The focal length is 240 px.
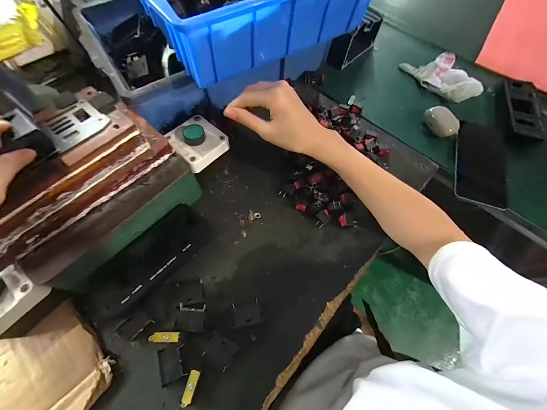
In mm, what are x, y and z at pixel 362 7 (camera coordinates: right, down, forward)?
(125, -277, 337)

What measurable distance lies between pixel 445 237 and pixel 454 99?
11.90 inches

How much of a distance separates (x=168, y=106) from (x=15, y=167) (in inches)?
7.85

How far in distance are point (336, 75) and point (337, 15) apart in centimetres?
13.9

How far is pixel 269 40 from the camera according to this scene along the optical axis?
0.31 metres

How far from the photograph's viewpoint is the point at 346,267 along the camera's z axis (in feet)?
1.04

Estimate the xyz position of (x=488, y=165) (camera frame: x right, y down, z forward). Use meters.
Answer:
(0.448, -0.083, 0.498)

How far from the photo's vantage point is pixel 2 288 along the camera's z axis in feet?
0.79

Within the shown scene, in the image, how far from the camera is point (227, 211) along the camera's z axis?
0.35m

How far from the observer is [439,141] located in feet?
1.36

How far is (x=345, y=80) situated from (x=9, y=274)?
0.56 metres

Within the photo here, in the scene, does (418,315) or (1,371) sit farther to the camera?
(418,315)

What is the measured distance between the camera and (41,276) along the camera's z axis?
0.24 metres

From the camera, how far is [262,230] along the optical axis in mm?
336

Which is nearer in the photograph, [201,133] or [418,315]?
[201,133]

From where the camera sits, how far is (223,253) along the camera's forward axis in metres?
0.32

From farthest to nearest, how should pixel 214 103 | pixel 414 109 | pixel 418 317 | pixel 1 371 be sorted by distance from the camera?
1. pixel 418 317
2. pixel 414 109
3. pixel 214 103
4. pixel 1 371

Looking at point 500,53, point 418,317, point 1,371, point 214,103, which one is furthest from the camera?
point 418,317

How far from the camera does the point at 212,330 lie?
27.1 centimetres

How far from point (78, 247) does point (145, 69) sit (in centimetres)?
27.2

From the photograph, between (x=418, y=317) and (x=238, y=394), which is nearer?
(x=238, y=394)

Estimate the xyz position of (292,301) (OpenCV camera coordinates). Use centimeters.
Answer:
(2.4, 12.1, 30.1)

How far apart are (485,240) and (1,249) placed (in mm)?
818
